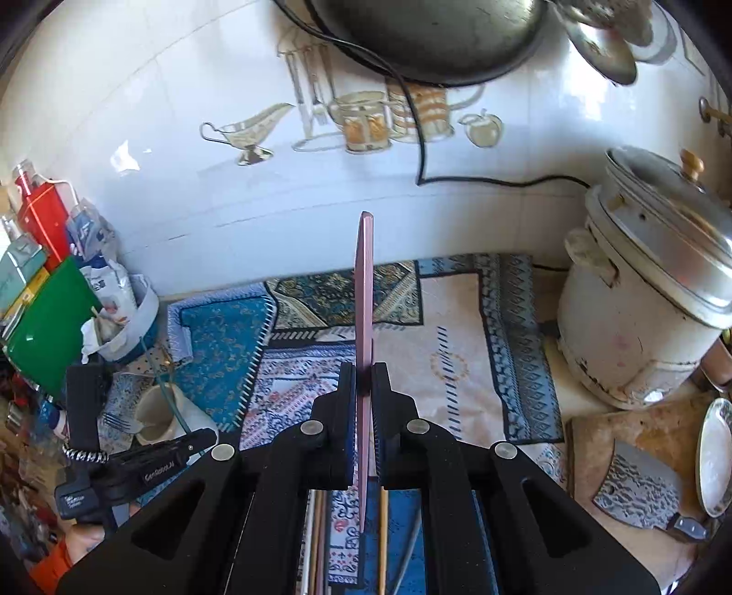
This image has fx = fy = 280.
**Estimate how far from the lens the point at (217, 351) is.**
43.3 centimetres.

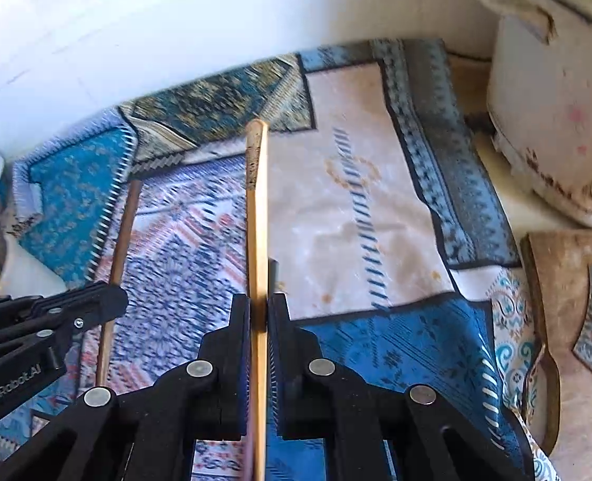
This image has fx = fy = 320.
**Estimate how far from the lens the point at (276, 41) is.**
31.5 centimetres.

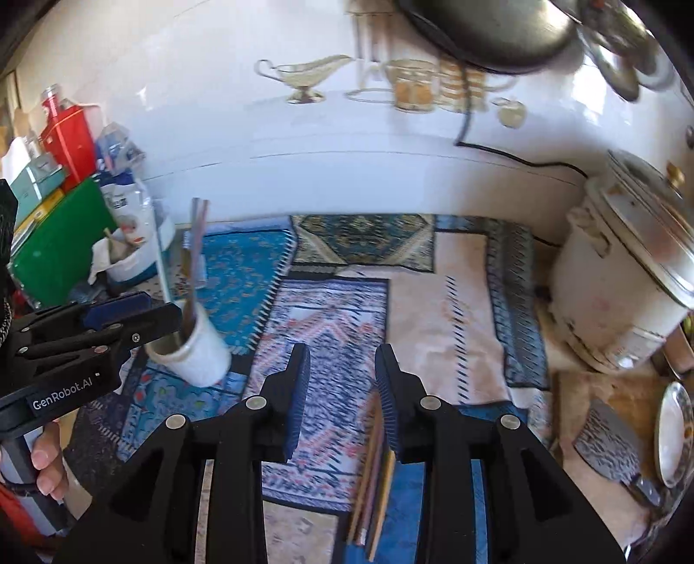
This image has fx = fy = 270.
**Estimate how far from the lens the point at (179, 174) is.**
41.1 centimetres.

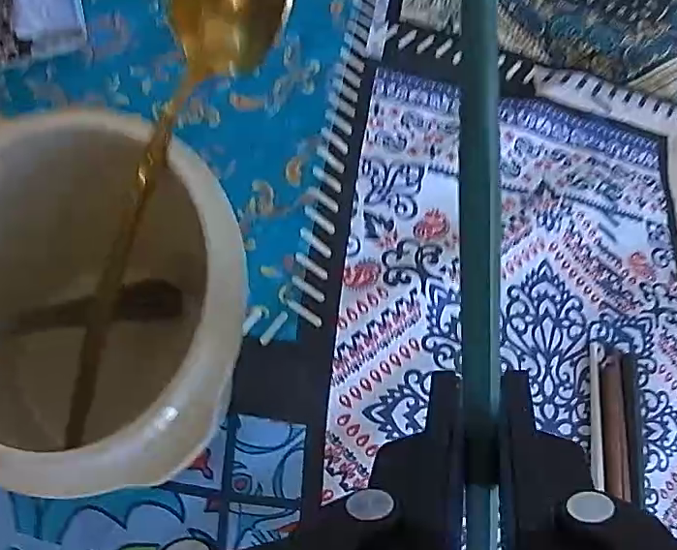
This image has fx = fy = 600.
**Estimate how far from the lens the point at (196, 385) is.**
11.9 centimetres.

